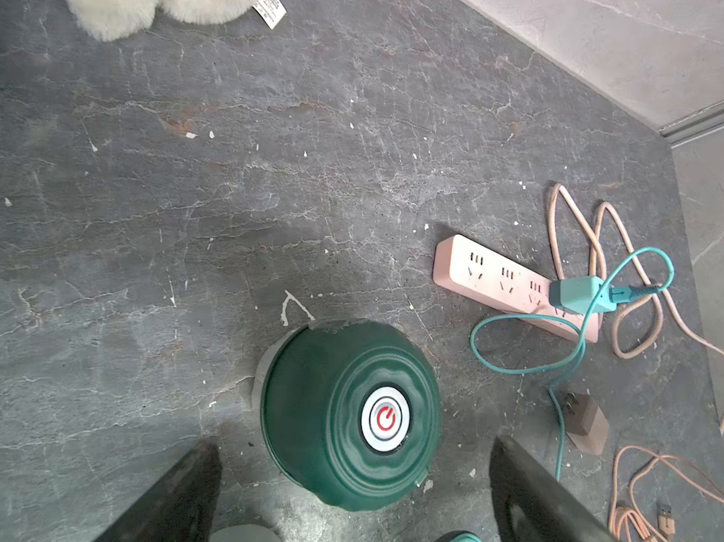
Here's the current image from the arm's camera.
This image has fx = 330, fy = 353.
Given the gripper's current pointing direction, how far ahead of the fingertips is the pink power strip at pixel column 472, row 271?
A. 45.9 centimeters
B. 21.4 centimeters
B.
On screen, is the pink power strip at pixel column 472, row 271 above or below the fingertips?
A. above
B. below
A.
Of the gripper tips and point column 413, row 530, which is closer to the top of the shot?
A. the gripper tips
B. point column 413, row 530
A.
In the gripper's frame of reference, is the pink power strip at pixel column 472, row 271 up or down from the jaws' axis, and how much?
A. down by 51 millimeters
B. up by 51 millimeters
A.
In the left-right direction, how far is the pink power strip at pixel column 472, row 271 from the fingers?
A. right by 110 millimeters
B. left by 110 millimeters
A.
